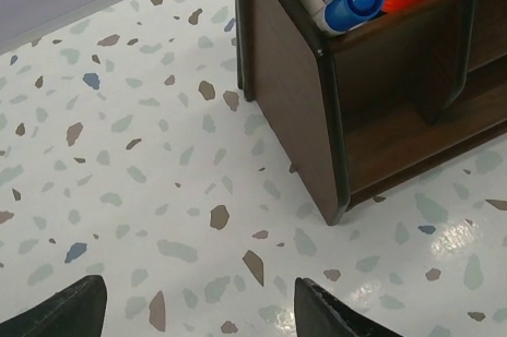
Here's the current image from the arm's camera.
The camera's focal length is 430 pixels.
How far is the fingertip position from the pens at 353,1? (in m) Around 0.124 metres, I'd say.
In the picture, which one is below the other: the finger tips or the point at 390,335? In the picture, the point at 390,335 is below the finger tips.
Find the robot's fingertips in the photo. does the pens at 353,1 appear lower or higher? The pens at 353,1 is higher in the photo.
